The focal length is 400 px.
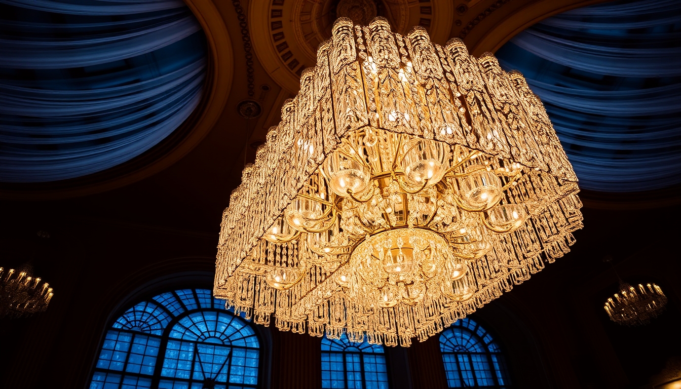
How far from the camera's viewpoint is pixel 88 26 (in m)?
4.30

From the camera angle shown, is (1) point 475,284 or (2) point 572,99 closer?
(1) point 475,284

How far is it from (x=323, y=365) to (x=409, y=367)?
1684 mm

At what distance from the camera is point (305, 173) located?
2.58 meters

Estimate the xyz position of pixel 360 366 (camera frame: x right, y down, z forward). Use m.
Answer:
(0.39, 3.43, 8.05)

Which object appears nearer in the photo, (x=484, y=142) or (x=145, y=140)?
(x=484, y=142)

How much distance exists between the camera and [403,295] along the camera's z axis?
3.35m

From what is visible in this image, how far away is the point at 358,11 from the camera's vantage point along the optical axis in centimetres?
454

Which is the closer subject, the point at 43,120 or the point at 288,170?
the point at 288,170

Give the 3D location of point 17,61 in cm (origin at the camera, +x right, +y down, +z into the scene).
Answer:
(-328, -135, 410)

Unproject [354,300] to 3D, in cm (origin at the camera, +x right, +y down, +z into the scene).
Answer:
(13, 100, 380)

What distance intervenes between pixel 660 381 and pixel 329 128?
906 cm

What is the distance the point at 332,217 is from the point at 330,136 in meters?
0.93

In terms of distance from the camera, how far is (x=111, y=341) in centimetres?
711

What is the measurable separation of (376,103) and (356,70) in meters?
0.26

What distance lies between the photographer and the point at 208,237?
795 centimetres

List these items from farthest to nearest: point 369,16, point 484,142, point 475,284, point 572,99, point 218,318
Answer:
point 218,318 > point 572,99 > point 369,16 > point 475,284 > point 484,142

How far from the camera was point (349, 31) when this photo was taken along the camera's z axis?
10.3ft

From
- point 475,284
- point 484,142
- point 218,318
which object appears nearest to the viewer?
point 484,142

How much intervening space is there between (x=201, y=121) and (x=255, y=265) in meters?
3.15

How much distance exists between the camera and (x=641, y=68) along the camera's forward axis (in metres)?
5.32

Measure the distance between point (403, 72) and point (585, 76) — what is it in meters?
4.22

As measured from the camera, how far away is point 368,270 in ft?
10.5
